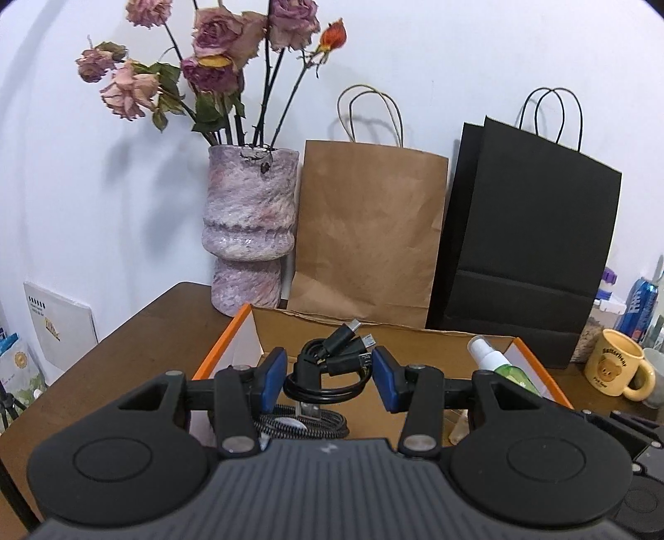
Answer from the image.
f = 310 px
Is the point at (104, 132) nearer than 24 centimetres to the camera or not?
Nope.

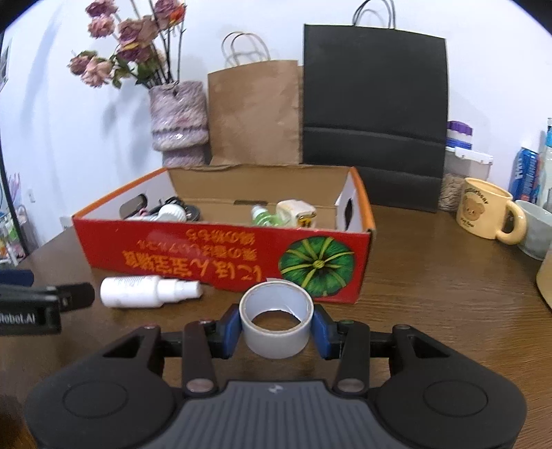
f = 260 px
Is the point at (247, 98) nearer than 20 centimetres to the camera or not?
Nope.

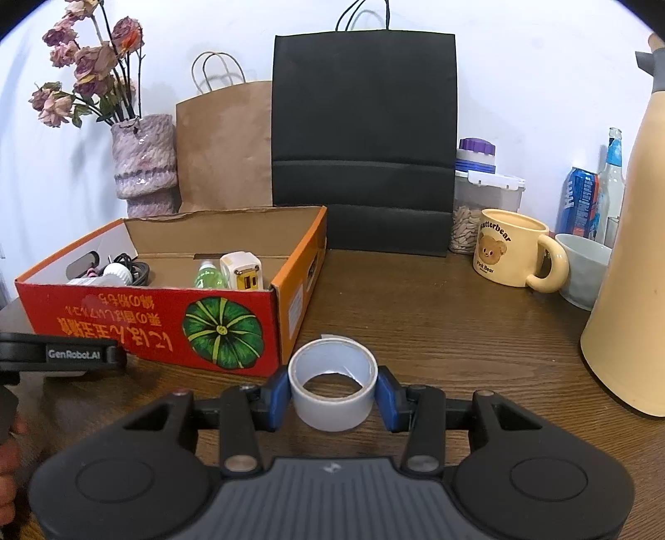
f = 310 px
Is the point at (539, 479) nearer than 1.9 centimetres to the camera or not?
Nope.

